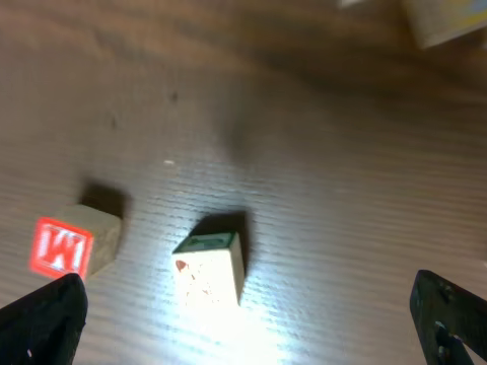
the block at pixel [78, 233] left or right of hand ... left
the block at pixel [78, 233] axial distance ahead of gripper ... 6.4 centimeters
